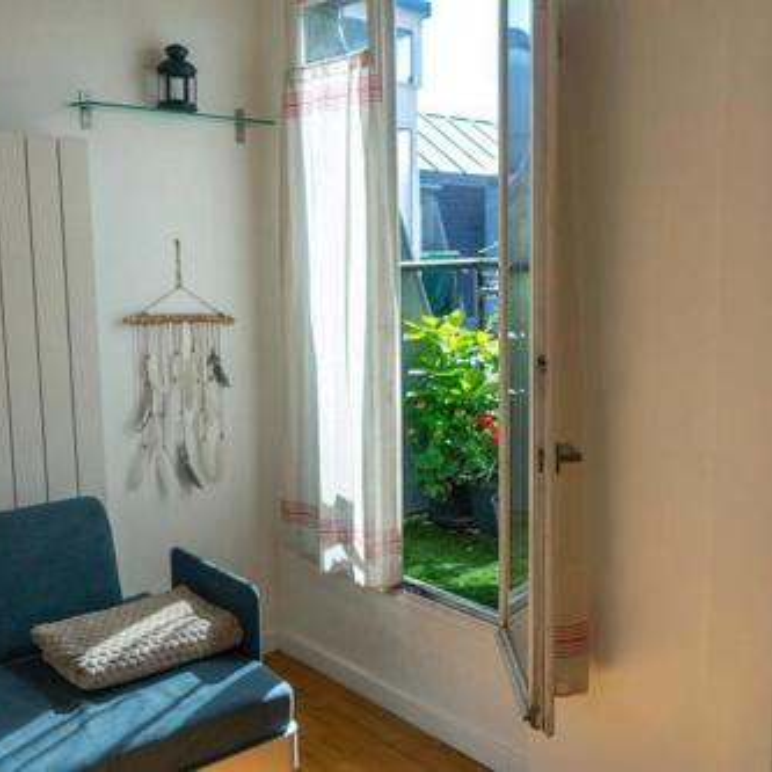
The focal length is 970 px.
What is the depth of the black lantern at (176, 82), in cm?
319.9
